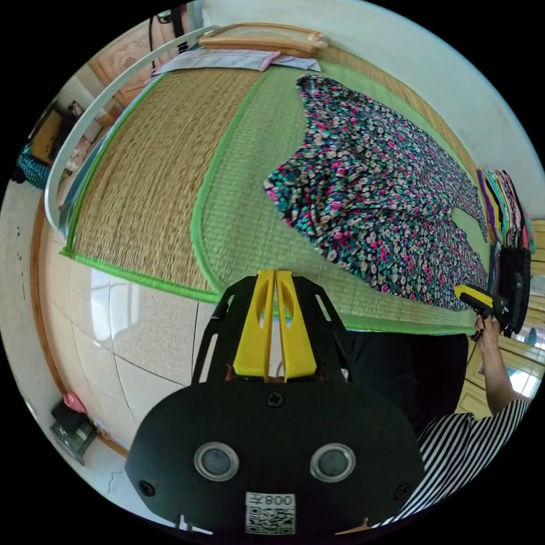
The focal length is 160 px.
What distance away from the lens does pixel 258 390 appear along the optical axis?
48 mm

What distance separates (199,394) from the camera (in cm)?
4.5

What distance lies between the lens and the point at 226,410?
0.041 meters

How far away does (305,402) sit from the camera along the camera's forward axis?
0.144 feet

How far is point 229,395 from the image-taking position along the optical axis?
0.046m

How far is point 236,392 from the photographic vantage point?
4.7 centimetres
